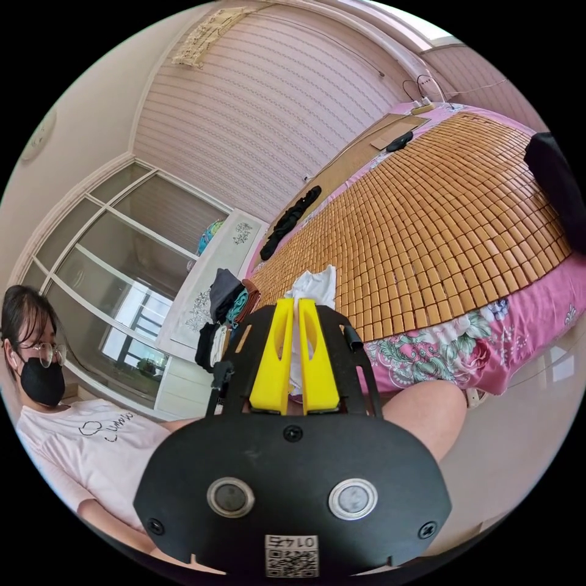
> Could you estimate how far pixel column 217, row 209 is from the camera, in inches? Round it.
73 inches
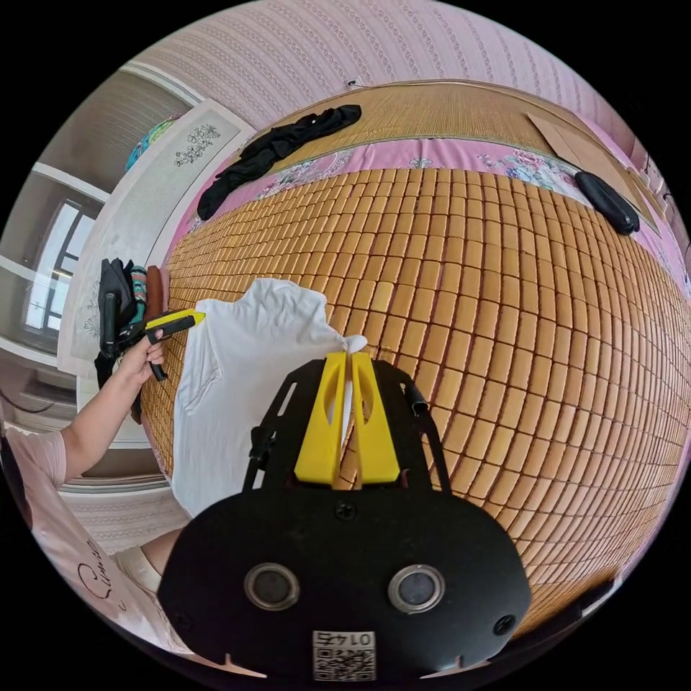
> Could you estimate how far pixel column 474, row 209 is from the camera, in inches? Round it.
7 inches
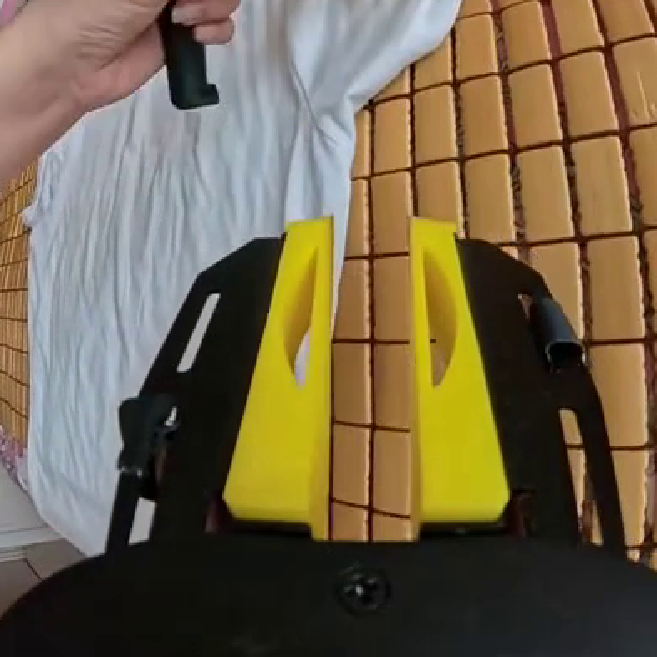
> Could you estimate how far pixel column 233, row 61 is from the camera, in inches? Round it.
11 inches
